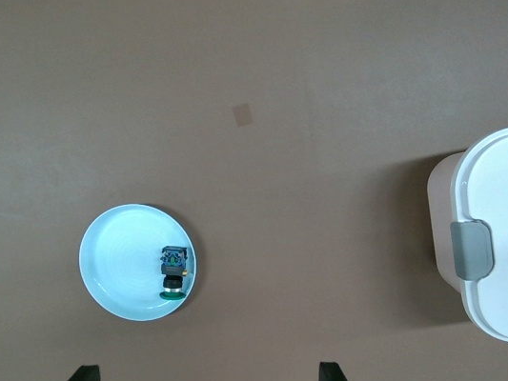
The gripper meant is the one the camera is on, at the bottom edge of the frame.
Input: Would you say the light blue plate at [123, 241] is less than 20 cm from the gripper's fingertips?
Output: No
